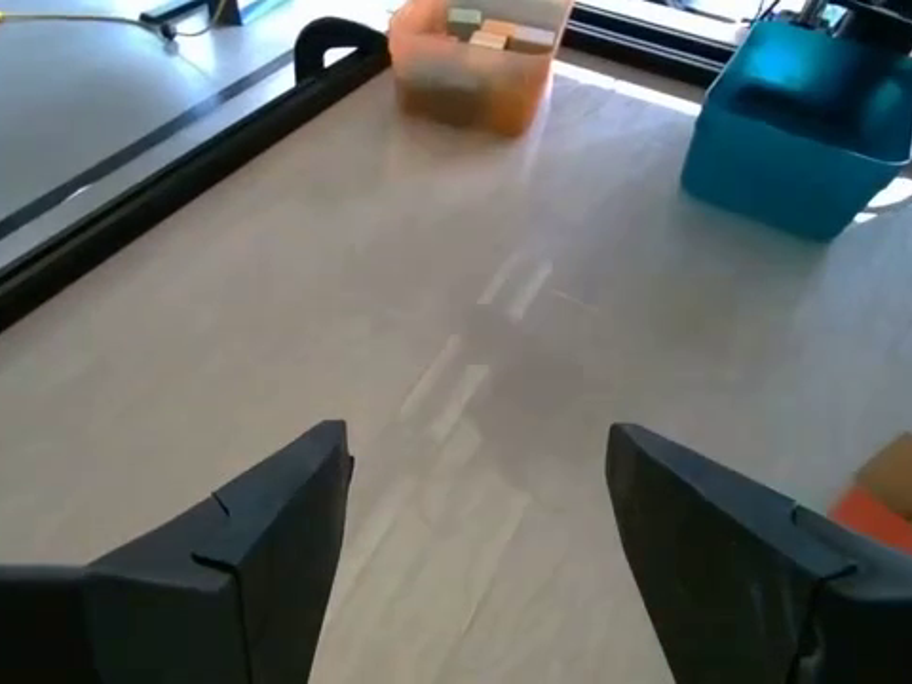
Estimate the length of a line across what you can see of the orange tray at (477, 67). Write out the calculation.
Physical size ≈ 11.9 cm
Edges: (392, 69), (550, 69)
Size in the image = 550 - 392 = 158 px
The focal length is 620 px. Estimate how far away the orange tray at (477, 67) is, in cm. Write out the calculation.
Depth = focal length * physical size / size in the image = 620 * 11.9 / 158 = 46.7 cm
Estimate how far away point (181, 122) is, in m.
2.120
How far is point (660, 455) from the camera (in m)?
0.088
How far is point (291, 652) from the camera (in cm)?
7.7
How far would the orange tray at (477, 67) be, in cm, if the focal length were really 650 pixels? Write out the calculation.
Depth = focal length * physical size / size in the image = 650 * 11.9 / 158 = 49.0 cm
